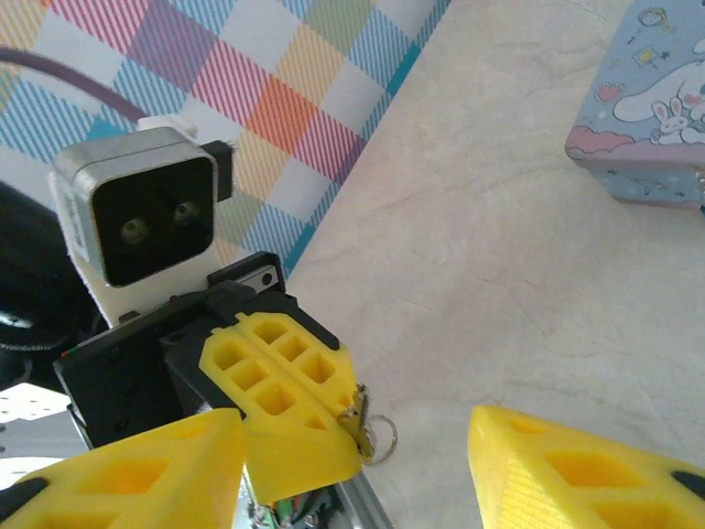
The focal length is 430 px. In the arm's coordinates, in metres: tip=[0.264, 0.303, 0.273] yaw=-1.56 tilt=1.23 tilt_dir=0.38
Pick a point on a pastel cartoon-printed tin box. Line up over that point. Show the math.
Pastel cartoon-printed tin box: at (650, 110)
Where the gripper would land: (695, 514)
Offset right in the picture ≈ 0.080 m, after correcting for the viewing angle (in raw pixels, the point is left of the landing spot)
Offset up in the picture ≈ 0.205 m
Picture right, in the arm's axes = (cos(yaw), sin(yaw)) = (cos(-1.56), sin(-1.56)) = (0.011, -1.000)
Picture up, in the arm's axes = (-sin(yaw), cos(yaw)) = (1.000, 0.011)
Move = offset right · picture right + offset up · picture up = 0.080 · (0.011, -1.000) + 0.205 · (1.000, 0.011) = (0.206, -0.078) m
Target = tip + move = (0.264, 0.303) + (0.206, -0.078) = (0.470, 0.225) m
Length of the move = √(0.206² + (-0.078)²) = 0.220 m
Lined up before moving (within 0.02 m)? 0.220 ≥ 0.02, so no
